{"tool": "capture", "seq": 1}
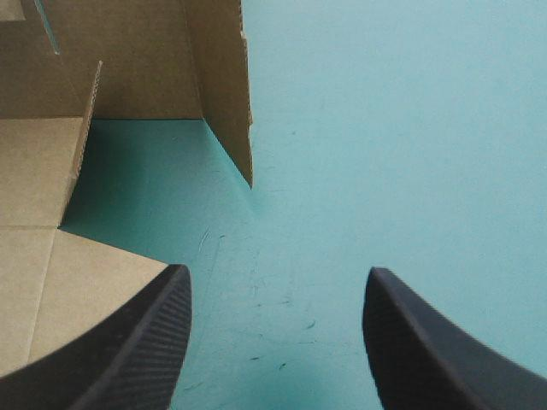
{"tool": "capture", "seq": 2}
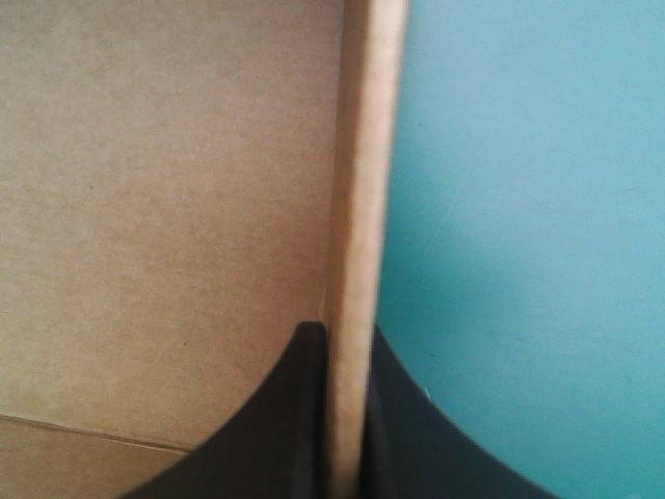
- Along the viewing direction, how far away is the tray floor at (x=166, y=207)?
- The picture puts the tray floor at (x=166, y=207) at a depth of 16.2 cm.
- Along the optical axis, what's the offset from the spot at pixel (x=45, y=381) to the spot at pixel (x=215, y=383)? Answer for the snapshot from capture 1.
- The spot at pixel (x=215, y=383) is farther from the camera than the spot at pixel (x=45, y=381) by 22.1 cm.
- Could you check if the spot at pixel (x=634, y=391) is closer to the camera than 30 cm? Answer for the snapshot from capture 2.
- yes
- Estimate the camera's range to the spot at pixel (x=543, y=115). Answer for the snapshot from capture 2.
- Seen from the camera, the spot at pixel (x=543, y=115) lies at a depth of 15.9 cm.
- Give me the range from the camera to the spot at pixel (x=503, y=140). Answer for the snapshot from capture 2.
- Relative to the camera, the spot at pixel (x=503, y=140) sits at a depth of 16.1 cm.
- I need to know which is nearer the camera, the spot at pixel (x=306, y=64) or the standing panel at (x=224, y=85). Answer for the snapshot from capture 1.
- Between the spot at pixel (x=306, y=64) and the standing panel at (x=224, y=85), the lens is nearest to the standing panel at (x=224, y=85).
